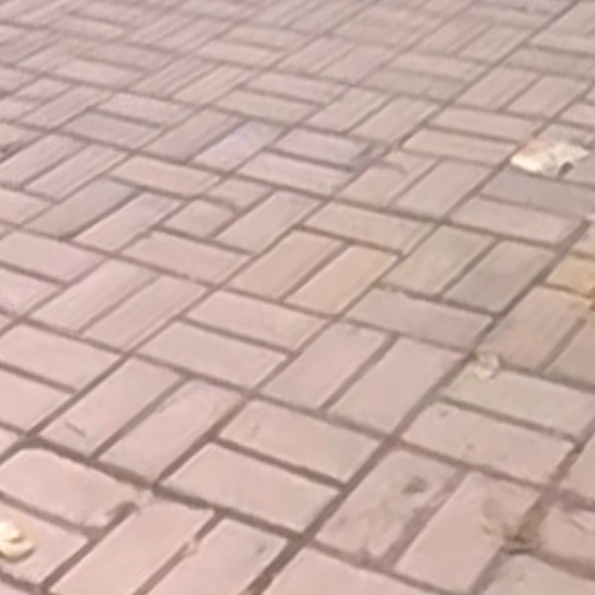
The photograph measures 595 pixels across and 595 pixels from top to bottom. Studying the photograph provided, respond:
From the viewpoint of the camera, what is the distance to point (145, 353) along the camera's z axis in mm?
1970

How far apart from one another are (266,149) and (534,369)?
861 millimetres

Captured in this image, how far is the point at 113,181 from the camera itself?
249.6 centimetres

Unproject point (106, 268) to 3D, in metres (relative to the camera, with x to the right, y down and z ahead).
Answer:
(-0.310, -0.047, 2.240)

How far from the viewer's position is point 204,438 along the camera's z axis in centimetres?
174.5

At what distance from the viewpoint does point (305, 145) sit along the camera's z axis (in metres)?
2.530

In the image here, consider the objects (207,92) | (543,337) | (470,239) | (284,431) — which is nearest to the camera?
(284,431)

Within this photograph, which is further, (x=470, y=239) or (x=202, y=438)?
(x=470, y=239)

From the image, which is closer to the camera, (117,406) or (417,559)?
(417,559)

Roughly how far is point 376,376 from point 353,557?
36.7 cm

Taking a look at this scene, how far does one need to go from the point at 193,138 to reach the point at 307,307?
0.780 metres

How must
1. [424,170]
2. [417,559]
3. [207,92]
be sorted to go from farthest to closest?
[207,92] → [424,170] → [417,559]

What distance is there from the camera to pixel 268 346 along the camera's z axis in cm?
192.2

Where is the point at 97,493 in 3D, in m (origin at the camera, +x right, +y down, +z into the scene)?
(-0.241, 0.235, 1.668)

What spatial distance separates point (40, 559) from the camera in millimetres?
1564

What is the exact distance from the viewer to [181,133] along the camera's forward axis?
2.741m

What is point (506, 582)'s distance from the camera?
148.1 cm

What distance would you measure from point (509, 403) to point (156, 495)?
18.52 inches

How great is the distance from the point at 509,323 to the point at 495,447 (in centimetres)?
32.0

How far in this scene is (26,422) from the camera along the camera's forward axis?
6.175 feet

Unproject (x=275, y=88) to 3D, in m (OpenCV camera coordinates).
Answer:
(-0.044, -0.427, 2.799)

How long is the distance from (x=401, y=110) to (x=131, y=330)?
991 mm

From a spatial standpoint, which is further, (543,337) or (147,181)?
(147,181)
